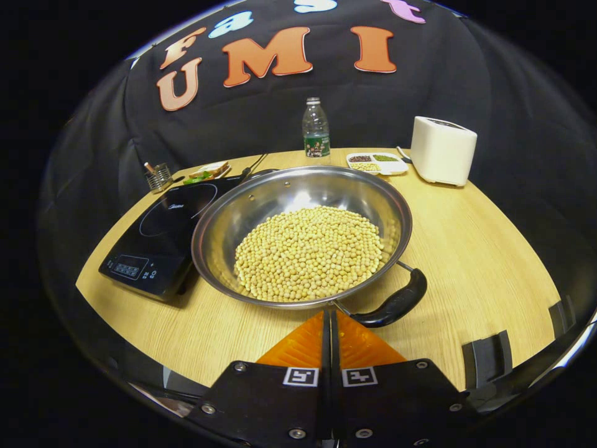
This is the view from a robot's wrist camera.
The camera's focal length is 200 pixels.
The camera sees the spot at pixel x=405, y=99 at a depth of 535 mm.
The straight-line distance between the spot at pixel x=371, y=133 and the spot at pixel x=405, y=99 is 220 mm.
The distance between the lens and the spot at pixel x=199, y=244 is 216 mm.
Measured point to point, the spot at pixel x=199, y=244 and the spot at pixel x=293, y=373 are 197 mm apart.
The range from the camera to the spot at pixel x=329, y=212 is 300 mm.
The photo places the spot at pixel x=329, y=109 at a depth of 625 mm.
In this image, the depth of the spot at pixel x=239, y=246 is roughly 275 mm.
